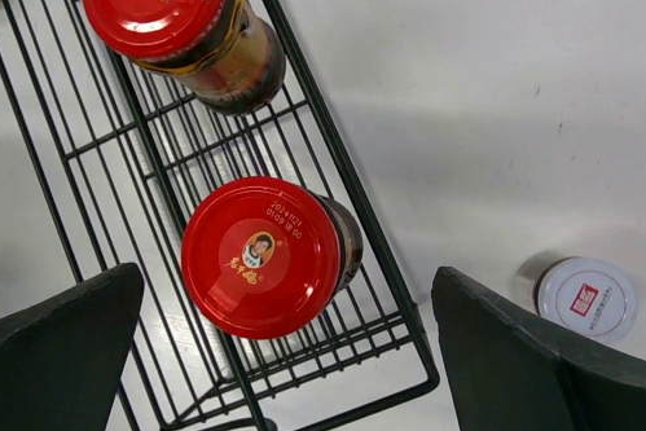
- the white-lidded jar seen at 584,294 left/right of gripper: Right
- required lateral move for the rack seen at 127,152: Left
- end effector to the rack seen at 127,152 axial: 294 millimetres
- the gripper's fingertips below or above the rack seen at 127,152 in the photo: Below
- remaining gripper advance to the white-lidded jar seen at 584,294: 100 millimetres
